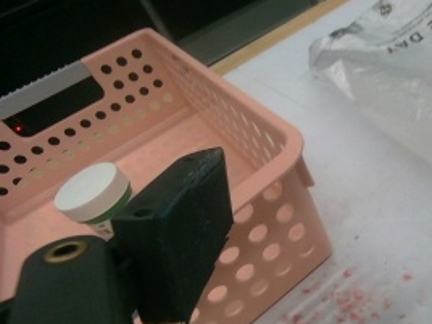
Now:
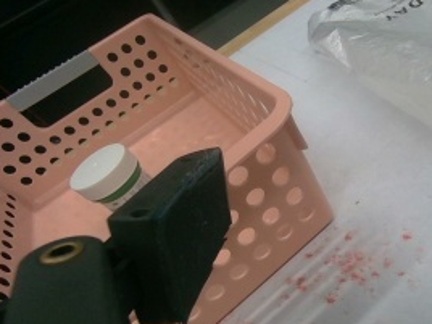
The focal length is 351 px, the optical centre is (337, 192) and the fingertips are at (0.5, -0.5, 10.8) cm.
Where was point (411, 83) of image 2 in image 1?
[418, 122]
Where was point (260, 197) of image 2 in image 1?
[263, 233]
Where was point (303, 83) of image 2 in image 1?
[301, 107]
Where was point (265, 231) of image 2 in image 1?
[264, 266]
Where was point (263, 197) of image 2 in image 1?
[266, 233]
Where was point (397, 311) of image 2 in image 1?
out of view
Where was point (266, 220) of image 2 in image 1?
[267, 255]
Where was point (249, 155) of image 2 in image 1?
[257, 193]
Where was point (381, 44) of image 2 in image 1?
[386, 80]
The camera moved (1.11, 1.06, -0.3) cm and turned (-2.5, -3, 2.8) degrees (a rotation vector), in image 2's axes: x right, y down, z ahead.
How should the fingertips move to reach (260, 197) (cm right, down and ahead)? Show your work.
Same point in image 1: (263, 233)
Lens distortion: small
With the camera's turn undone = (263, 233) rotated by (2.5, 3, -2.8) degrees = (284, 220)
Shift in x = 284 − 260 = 24 px
Pixels from centre = 284 − 337 = -53 px
Depth = (focal length × move right − pixels from centre × move ahead) / shift = (351 × 1.11 − (-53) × (-0.3)) / 24 = (389.61 − 15.9) / 24 = 373.71 / 24 = 15.6 cm
Right of the camera = (x − centre x) × depth / focal length = (260 − 337) × 15.6 / 351 = -3.4 cm
Down from the camera = (y − centre y) × depth / focal length = (197 − 192) × 15.6 / 351 = 0.2 cm
Offset = (right, down, depth) − fingertips = (-3.4, 0.2, 15.6) − (0.5, -0.5, 10.8) = (-3.9, 0.7, 4.8) cm
Between the fingers? no
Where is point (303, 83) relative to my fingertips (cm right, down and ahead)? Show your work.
Same point in image 1: (301, 107)
Lens distortion: small
With the camera's turn undone = (301, 107) rotated by (2.5, 3, -2.8) degrees = (315, 92)
Shift in x = 315 − 303 = 12 px
Pixels from centre = 315 − 337 = -22 px
Depth = (focal length × move right − pixels from centre × move ahead) / shift = (351 × 1.11 − (-22) × (-0.3)) / 12 = (389.61 − 6.6) / 12 = 383.01 / 12 = 31.9 cm
Right of the camera = (x − centre x) × depth / focal length = (303 − 337) × 31.9 / 351 = -3.1 cm
Down from the camera = (y − centre y) × depth / focal length = (83 − 192) × 31.9 / 351 = -9.9 cm
Offset = (right, down, depth) − fingertips = (-3.1, -9.9, 31.9) − (0.5, -0.5, 10.8) = (-3.6, -9.4, 21.1) cm
Between the fingers? no
